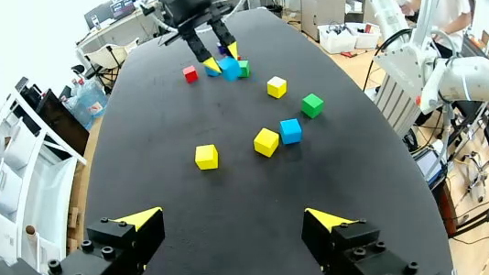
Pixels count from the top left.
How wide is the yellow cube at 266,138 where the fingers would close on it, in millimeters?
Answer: I'd estimate 37 millimeters.
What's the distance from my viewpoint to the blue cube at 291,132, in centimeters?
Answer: Roughly 30.5 centimeters from the viewpoint.
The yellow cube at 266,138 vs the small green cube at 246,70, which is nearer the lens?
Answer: The yellow cube is closer to the camera.
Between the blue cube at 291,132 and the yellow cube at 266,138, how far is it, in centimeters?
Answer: 4.3 centimeters
